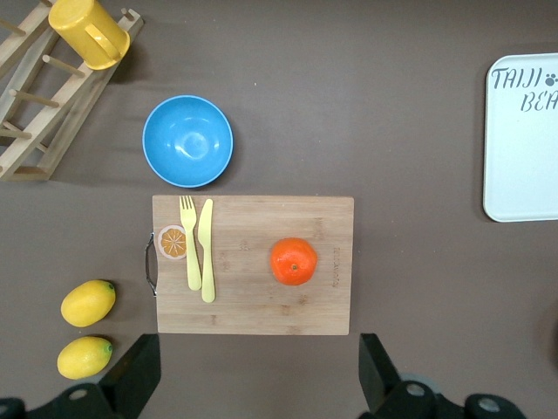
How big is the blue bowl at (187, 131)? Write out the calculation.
True size ≈ 13.4 cm
Edges: (187, 95), (187, 187)
Size in pixels = 187 − 95 = 92 px
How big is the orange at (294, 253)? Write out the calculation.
True size ≈ 7.2 cm
Edges: (294, 237), (294, 285)
Size in pixels = 285 − 237 = 48 px
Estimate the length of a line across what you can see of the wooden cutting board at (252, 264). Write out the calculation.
True size ≈ 32.0 cm
Edges: (158, 263), (350, 266)
Size in pixels = √((350 − 158)² + (266 − 263)²) = 192 px
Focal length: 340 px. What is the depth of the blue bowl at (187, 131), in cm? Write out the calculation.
Distance from the camera = focal length × true size ÷ size in pixels = 340 × 13.4 ÷ 92 = 49.5 cm
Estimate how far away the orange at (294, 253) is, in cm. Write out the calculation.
Distance from the camera = focal length × true size ÷ size in pixels = 340 × 7.2 ÷ 48 = 51.0 cm
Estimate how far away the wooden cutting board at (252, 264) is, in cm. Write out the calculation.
Distance from the camera = focal length × true size ÷ size in pixels = 340 × 32.0 ÷ 192 = 56.7 cm
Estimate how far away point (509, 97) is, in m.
0.540
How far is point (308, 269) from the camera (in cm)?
50.7
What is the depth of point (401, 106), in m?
0.542
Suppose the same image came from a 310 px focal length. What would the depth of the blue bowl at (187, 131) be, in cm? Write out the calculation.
Distance from the camera = focal length × true size ÷ size in pixels = 310 × 13.4 ÷ 92 = 45.2 cm
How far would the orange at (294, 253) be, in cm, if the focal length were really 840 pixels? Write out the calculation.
Distance from the camera = focal length × true size ÷ size in pixels = 840 × 7.2 ÷ 48 = 126.0 cm
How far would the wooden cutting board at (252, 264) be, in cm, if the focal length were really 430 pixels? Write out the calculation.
Distance from the camera = focal length × true size ÷ size in pixels = 430 × 32.0 ÷ 192 = 71.7 cm
